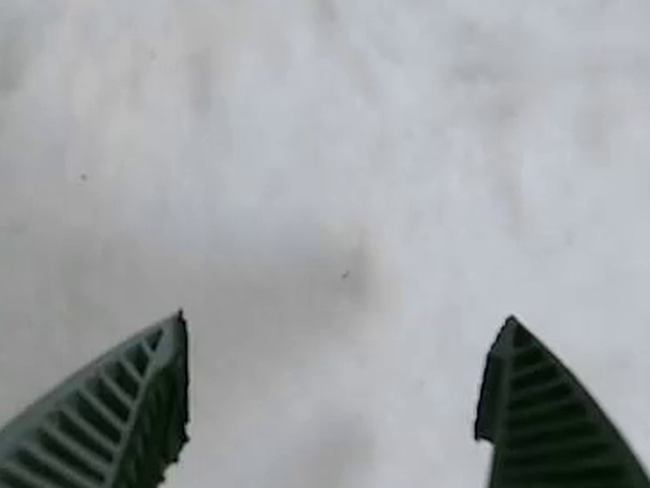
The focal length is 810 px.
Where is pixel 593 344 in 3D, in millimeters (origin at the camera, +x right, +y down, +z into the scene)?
(43, 16, 140)

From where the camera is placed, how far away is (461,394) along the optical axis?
13.9 cm

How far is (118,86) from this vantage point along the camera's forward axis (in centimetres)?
14.3

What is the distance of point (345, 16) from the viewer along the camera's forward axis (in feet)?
0.464

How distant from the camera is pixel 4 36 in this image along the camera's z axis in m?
0.144

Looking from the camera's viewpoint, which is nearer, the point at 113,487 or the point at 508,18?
the point at 113,487

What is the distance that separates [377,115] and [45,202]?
2.43 inches

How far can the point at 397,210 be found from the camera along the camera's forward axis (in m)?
0.141

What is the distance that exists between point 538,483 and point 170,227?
2.93 inches

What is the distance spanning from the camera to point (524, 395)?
0.109m

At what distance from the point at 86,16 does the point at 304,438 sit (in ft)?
0.277

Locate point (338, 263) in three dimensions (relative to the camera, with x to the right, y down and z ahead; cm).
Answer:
(0.2, 0.3, 14.1)

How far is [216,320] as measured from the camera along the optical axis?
0.141 metres

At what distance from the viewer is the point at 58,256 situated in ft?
0.468

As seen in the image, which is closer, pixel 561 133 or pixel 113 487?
pixel 113 487

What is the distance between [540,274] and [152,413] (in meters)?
0.069

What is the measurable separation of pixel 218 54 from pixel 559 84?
58 mm

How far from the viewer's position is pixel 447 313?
0.459 feet

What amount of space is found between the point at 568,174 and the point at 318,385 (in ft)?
0.177

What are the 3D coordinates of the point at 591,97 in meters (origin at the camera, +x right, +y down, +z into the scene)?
(0.044, -0.024, 0.140)

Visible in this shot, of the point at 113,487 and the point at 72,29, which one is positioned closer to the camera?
the point at 113,487
